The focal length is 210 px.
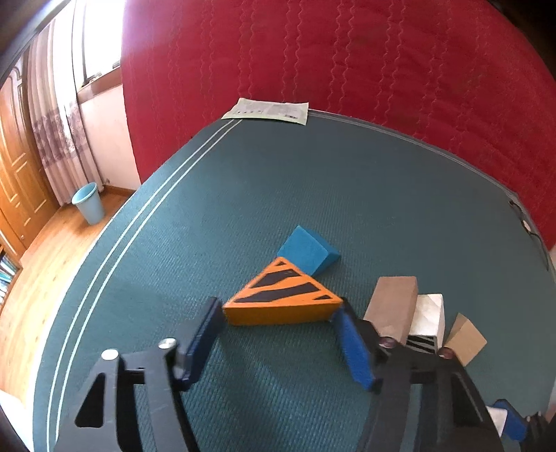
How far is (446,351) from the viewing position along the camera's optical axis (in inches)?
2.47

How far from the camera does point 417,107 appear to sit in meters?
0.309

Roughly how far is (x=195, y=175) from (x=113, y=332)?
17.0 centimetres

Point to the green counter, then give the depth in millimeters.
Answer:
(243, 208), 179 millimeters

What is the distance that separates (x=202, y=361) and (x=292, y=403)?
55mm

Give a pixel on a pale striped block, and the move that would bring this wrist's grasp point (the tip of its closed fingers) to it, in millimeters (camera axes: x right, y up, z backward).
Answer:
(429, 319), offset (87, -9, 34)

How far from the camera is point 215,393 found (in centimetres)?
9.2

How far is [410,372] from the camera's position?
5.4cm

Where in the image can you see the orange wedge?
(281, 302)

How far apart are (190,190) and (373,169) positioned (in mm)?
209

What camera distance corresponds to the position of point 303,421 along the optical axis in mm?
85

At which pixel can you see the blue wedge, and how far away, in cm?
(308, 250), 13.7 cm

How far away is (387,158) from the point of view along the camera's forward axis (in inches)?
10.22

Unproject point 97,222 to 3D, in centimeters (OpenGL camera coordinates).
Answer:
(-124.8, 15.1, -106.8)

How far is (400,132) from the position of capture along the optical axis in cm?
34.6

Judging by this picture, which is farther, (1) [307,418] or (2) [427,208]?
(2) [427,208]

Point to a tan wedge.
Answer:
[466,339]

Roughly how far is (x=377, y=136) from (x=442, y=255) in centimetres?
25.1

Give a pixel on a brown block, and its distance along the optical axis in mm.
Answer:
(392, 306), 107 mm

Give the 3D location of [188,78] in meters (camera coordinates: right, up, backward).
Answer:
(-0.222, 0.405, -0.372)

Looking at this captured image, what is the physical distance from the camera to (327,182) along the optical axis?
0.210m

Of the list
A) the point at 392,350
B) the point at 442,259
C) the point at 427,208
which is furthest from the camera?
the point at 427,208

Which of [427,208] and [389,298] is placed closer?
[389,298]
